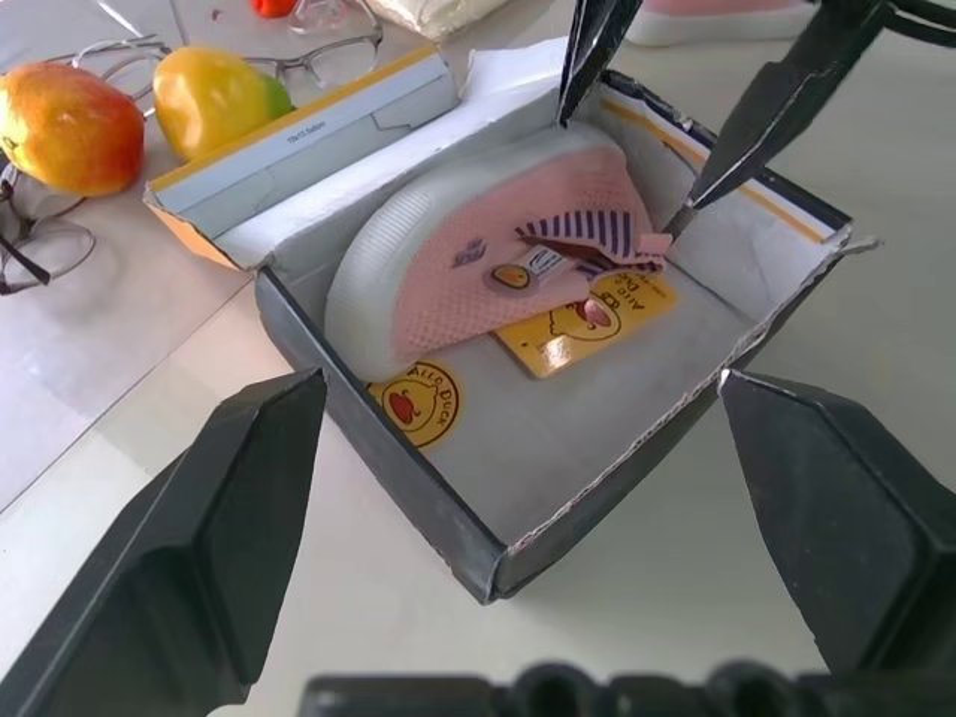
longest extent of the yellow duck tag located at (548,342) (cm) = 7.9
